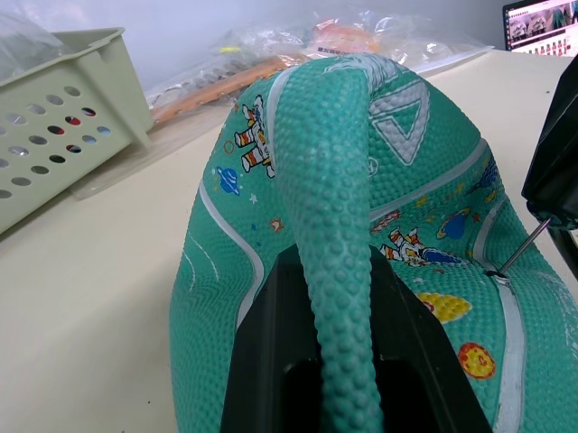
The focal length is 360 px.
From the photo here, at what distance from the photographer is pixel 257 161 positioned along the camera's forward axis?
11.8cm

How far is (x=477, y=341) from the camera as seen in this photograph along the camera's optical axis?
86 mm

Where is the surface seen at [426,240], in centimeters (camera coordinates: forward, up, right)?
(13.1, -0.9, 5.1)

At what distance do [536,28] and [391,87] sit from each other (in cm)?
94.6

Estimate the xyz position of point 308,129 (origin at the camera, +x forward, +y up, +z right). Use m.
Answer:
(0.067, 0.017, 0.003)

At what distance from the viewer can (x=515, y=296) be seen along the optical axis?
0.330 feet

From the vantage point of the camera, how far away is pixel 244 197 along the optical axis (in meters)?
0.125

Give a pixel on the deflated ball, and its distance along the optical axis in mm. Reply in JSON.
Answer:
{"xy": [361, 207], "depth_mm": 63}

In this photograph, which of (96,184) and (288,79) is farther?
(96,184)

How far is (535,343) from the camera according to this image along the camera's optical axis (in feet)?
0.296

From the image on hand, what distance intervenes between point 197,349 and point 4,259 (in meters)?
0.285

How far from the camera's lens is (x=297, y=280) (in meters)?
0.067

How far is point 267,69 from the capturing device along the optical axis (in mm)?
521

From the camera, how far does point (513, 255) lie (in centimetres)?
12.8

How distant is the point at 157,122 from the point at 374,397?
45.5 cm

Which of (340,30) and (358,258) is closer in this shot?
(358,258)

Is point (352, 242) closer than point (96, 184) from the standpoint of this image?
Yes

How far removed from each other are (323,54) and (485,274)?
0.503 m
